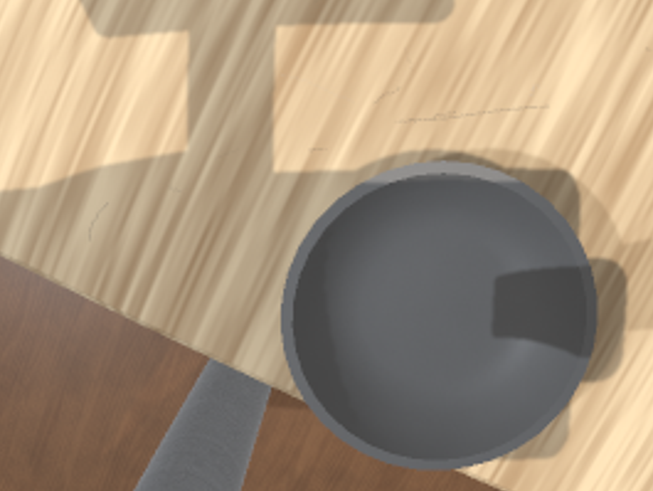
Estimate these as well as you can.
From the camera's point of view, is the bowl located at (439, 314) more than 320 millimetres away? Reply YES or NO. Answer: NO
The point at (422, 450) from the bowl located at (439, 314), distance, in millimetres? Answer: I get 37 millimetres.
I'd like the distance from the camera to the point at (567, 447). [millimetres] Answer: Close to 221 millimetres.
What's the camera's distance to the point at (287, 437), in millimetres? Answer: The point at (287, 437) sits about 1057 millimetres away.
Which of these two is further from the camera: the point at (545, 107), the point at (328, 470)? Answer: The farther one is the point at (328, 470).
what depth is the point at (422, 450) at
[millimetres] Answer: It's about 205 millimetres away.
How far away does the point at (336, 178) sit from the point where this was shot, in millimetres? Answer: Somewhere near 211 millimetres.
